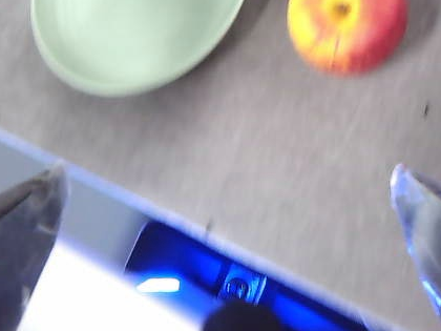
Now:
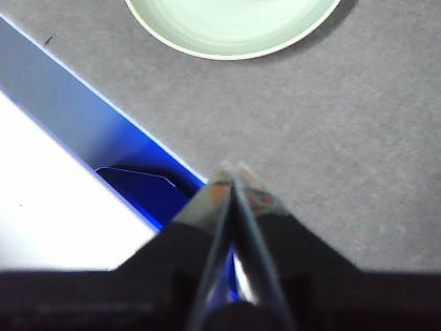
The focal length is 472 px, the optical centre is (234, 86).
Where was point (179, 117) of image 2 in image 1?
[130, 159]
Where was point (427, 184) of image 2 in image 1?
[398, 152]
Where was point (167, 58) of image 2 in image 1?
[106, 103]
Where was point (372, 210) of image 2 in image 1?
[345, 199]
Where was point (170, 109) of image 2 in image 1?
[120, 154]
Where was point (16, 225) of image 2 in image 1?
hidden
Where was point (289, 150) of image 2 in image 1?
[244, 160]
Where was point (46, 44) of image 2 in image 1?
out of view
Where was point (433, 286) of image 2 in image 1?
on the gripper
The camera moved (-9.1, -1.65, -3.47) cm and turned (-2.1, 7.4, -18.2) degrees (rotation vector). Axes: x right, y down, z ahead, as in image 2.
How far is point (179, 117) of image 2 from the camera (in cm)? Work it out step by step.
Match in image 1: (130, 159)
Lens distortion: small
Corrected for the turn = (130, 159) rotated by (2.1, -7.4, 18.2) degrees = (50, 97)
Disparity in x = 50 - 179 = -129 px
Pixels from centre = 50 - 234 = -184 px
Depth = (focal length × move right - pixels from centre × move ahead) / disparity = (472 × (-9.1) - (-184) × (-3.47)) / (-129) = (-4295.2 - 638.48) / (-129) = -4933.68 / (-129) = 38.2 cm
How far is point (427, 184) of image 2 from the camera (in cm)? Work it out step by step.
Match in image 1: (398, 152)
Lens distortion: small
Corrected for the turn = (398, 152) rotated by (2.1, -7.4, 18.2) degrees = (308, 170)
Disparity in x = 308 - 427 = -119 px
Pixels from centre = 308 - 234 = 74 px
Depth = (focal length × move right - pixels from centre × move ahead) / disparity = (472 × (-9.1) - 74 × (-3.47)) / (-119) = (-4295.2 - (-256.78)) / (-119) = -4038.42 / (-119) = 33.9 cm
